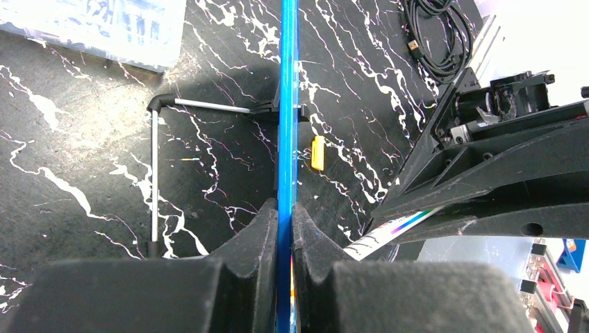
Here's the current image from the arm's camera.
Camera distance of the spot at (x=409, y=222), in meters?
Its depth is about 0.184 m.
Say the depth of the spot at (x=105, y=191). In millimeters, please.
Maybe 252 mm.
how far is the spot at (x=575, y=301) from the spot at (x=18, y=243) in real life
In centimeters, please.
Just about 126.0 cm.
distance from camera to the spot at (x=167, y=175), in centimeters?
Roughly 28.0 cm from the viewpoint.
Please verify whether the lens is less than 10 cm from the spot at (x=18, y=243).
no
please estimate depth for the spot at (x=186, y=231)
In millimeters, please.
Maybe 287 mm.
